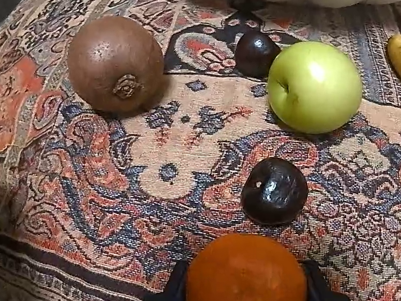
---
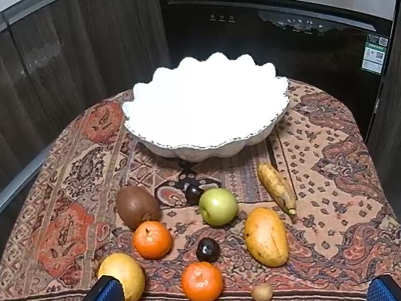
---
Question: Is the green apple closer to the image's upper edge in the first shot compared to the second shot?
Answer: yes

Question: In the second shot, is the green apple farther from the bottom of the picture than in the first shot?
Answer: no

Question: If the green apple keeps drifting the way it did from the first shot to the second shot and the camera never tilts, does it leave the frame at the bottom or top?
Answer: bottom

